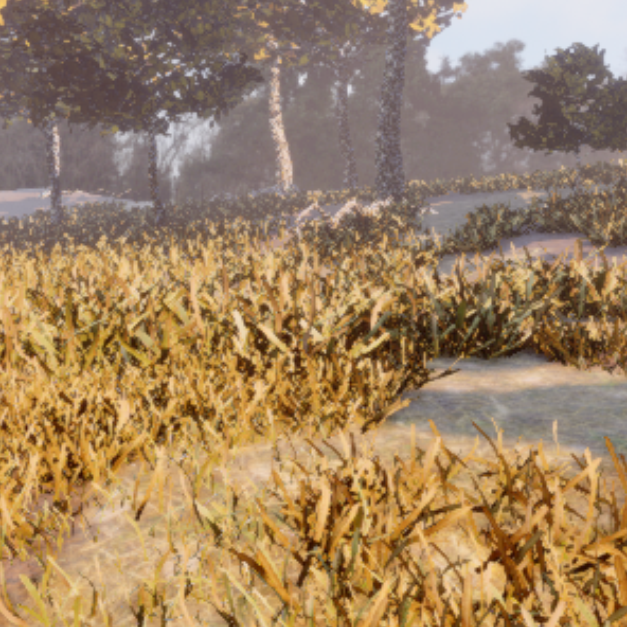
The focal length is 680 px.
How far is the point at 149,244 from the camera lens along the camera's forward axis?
30.5 m

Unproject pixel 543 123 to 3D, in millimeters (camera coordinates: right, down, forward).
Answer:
(9268, -7996, 29316)

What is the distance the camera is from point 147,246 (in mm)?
30081

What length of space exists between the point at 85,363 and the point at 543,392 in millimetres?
5037

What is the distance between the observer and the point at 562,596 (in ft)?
10.3

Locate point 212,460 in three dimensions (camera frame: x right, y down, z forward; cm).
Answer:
(-73, 101, 475)

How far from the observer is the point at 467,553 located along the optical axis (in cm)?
389

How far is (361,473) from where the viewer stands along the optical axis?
4389mm

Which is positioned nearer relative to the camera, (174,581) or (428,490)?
(174,581)

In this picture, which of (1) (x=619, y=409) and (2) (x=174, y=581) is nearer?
(2) (x=174, y=581)

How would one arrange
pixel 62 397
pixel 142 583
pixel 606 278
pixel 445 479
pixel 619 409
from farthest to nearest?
pixel 606 278, pixel 619 409, pixel 62 397, pixel 445 479, pixel 142 583

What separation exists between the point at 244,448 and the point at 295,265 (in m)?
16.3

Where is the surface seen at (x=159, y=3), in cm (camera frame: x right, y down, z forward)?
(-811, -1624, 3352)

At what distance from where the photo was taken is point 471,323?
357 inches

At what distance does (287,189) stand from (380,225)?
86.1ft

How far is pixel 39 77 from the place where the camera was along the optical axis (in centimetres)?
3548

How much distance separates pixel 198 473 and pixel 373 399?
2.21m

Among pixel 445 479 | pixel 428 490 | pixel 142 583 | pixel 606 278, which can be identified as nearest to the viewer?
pixel 142 583

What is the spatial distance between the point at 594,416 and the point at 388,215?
2781cm

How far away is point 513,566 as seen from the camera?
10.2 feet

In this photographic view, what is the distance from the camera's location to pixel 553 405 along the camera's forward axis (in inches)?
266

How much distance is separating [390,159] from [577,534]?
112 feet

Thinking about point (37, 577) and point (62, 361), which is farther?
point (62, 361)
